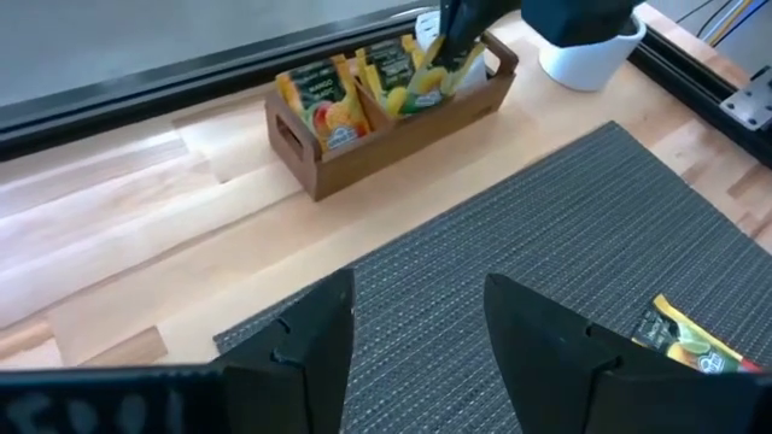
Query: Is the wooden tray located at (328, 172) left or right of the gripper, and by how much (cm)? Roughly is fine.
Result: Left 6 cm
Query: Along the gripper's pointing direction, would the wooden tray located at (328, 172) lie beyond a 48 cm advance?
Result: Nope
